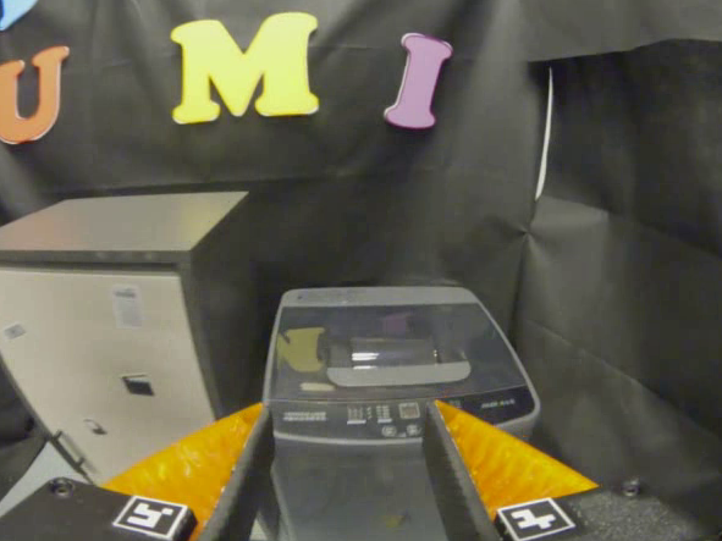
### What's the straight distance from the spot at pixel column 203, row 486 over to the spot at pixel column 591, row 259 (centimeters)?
It comes to 68.6 centimeters.

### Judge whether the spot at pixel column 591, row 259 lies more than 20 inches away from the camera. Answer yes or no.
yes

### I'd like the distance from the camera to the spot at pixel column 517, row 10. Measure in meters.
Looks like 0.494 meters.

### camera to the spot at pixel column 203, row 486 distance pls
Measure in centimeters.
Close to 8.4 centimeters.

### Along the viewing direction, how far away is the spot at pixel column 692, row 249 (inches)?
Depth: 16.1 inches.

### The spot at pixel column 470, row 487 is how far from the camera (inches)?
About 3.4 inches from the camera.

